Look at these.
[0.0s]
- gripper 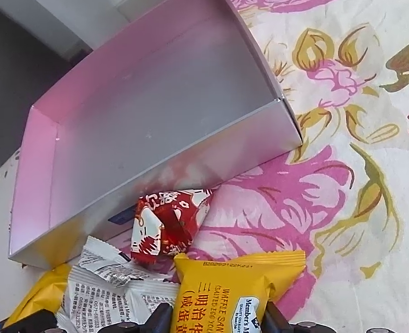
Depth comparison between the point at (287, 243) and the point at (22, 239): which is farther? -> the point at (22, 239)
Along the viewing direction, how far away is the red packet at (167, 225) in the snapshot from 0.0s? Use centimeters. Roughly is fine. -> 19 cm
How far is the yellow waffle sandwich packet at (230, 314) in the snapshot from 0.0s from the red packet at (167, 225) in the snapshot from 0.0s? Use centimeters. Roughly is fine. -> 9 cm
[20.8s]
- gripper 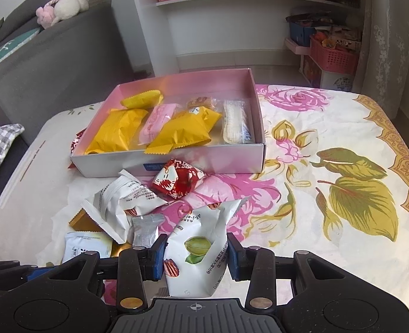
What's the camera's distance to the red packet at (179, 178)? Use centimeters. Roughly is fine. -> 23 cm
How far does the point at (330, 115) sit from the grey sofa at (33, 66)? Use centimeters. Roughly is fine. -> 75 cm
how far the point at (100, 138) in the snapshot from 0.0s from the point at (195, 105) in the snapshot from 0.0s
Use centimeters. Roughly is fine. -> 11 cm
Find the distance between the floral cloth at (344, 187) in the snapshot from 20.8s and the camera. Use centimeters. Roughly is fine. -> 23 cm
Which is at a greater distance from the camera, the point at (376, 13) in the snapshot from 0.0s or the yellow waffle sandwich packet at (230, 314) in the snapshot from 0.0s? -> the point at (376, 13) in the snapshot from 0.0s
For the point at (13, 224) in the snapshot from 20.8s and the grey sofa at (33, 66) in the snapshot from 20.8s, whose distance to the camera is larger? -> the grey sofa at (33, 66) in the snapshot from 20.8s
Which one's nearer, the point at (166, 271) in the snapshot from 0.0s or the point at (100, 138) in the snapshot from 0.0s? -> the point at (166, 271) in the snapshot from 0.0s
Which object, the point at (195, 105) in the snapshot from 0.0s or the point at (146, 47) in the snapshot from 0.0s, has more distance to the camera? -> the point at (146, 47) in the snapshot from 0.0s
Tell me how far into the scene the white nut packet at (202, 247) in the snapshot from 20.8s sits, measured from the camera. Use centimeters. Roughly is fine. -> 11 cm
